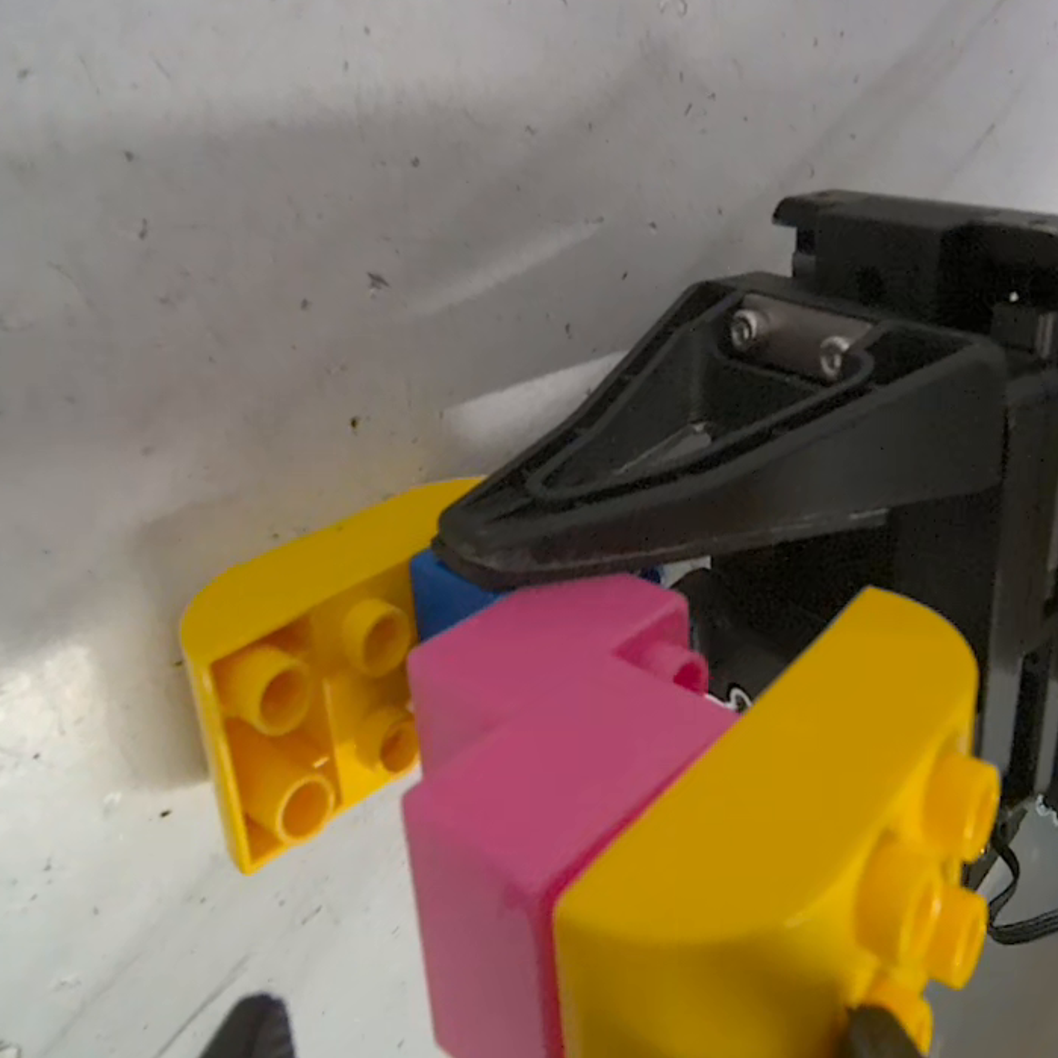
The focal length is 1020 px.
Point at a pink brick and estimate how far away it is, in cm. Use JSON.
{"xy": [565, 713], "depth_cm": 11.3}
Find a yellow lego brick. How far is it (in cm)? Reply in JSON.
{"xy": [777, 902], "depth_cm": 8.4}
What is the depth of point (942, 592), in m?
0.166
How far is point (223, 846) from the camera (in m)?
0.153
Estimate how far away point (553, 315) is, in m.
0.185
